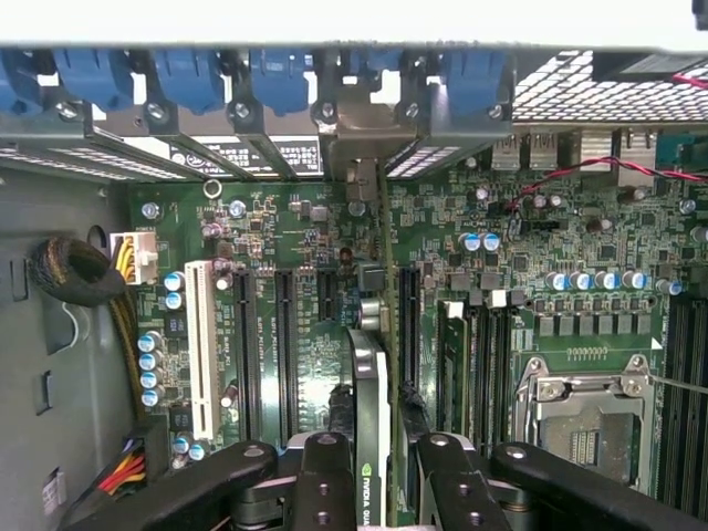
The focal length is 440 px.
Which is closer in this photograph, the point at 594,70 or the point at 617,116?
the point at 594,70

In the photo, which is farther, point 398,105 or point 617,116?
point 617,116

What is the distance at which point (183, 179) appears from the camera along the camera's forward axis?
0.201 metres

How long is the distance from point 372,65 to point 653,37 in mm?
54

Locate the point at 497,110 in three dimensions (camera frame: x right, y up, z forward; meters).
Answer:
(0.035, 0.039, 0.105)

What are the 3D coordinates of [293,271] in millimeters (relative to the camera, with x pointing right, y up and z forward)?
(-29, -1, 217)

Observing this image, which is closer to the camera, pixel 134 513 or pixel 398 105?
pixel 134 513

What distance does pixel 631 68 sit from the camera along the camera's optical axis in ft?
0.268

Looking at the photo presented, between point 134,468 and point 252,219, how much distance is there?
126 millimetres

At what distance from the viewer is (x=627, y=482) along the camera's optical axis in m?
0.235

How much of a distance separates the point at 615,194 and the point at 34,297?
26.1 cm

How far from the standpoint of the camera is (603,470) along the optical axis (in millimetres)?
234

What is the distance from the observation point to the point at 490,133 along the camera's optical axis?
107 mm

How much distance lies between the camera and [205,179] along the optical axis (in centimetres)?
20.7

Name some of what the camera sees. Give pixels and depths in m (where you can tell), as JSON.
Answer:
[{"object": "processor socket", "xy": [584, 415], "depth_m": 0.229}, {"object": "blue clips", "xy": [282, 72], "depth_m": 0.090}, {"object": "green motherboard", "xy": [553, 238], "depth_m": 0.221}, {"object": "gpu", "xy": [372, 387]}]

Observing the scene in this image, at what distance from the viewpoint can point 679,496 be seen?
23.8 centimetres

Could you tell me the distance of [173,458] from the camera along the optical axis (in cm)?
21.7

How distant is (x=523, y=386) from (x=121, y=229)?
22.0 centimetres
